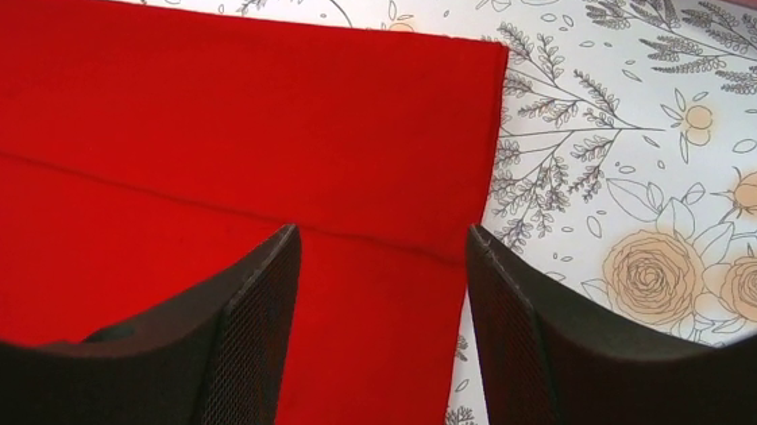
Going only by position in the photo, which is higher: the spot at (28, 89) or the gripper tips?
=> the spot at (28, 89)
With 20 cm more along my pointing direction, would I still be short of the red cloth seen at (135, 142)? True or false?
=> false
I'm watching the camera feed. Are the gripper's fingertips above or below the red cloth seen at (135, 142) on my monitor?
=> below
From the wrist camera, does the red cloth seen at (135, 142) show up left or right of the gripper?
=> left
